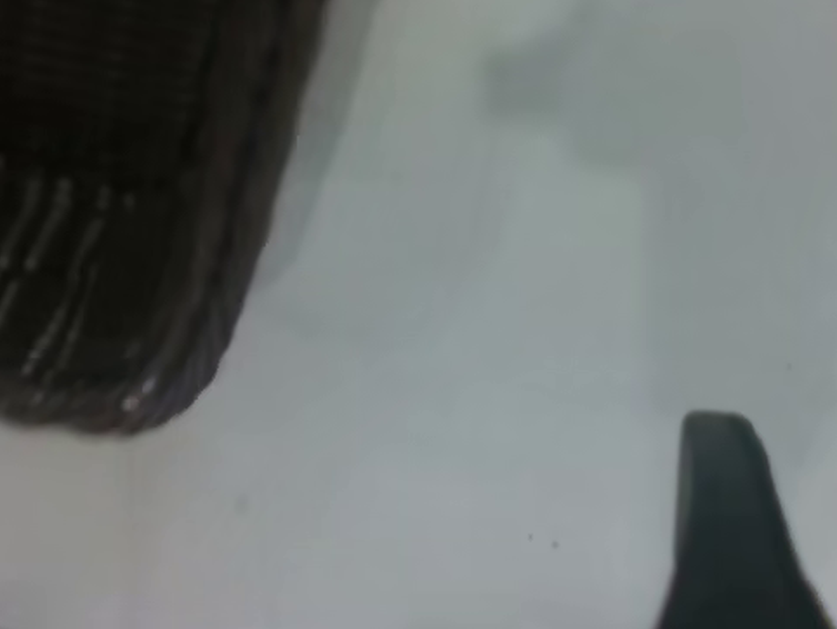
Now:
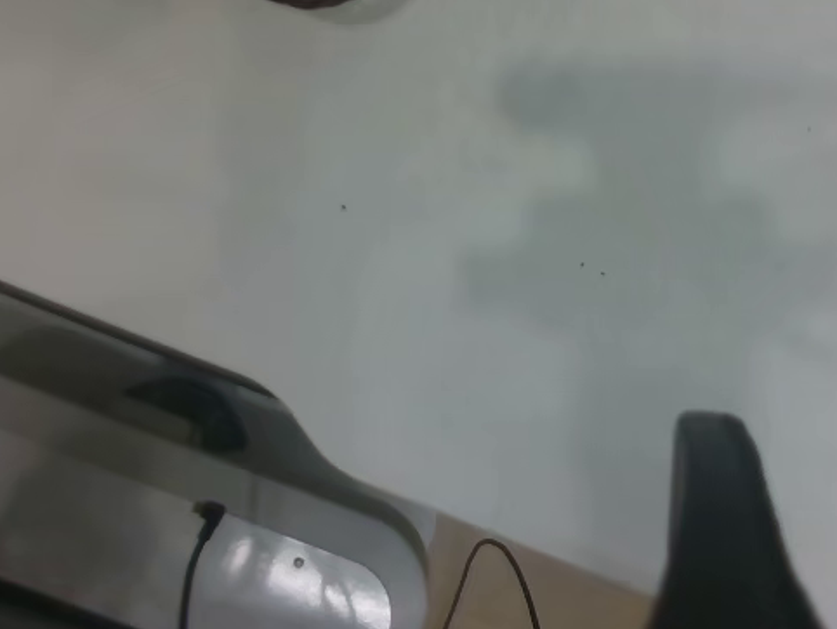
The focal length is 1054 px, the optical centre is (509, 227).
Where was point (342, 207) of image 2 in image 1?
[247, 494]
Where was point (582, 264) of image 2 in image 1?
[532, 530]
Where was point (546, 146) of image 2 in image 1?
[473, 408]
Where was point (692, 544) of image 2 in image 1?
on the gripper
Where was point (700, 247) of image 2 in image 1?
[668, 500]
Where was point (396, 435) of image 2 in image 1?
out of view
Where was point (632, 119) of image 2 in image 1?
[573, 368]
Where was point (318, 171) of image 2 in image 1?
[211, 460]
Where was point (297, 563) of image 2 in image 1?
out of view
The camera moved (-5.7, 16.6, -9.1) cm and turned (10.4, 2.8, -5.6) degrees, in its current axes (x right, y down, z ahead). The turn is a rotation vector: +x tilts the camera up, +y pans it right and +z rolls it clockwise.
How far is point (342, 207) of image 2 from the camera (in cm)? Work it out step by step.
Same point in image 1: (247, 494)
Lens distortion: small
Corrected for the turn = (247, 494) rotated by (-10.4, -2.8, 5.6) degrees = (136, 683)
Shift in y = 683 - 207 = 476 px
Pixels from centre = 683 - 227 = 456 px
Depth = (focal length * move down - pixels from centre * move ahead) / shift = (1054 * 16.6 - 456 * (-9.1)) / 476 = (17496.4 - (-4149.6)) / 476 = 21646 / 476 = 45.5 cm
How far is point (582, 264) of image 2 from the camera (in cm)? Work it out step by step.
Same point in image 1: (532, 530)
Lens distortion: small
Corrected for the turn = (532, 530) rotated by (-10.4, -2.8, 5.6) degrees = (438, 749)
Shift in y = 749 - 264 = 485 px
Pixels from centre = 749 - 227 = 522 px
Depth = (focal length * move down - pixels from centre * move ahead) / shift = (1054 * 16.6 - 522 * (-9.1)) / 485 = (17496.4 - (-4750.2)) / 485 = 22246.6 / 485 = 45.9 cm
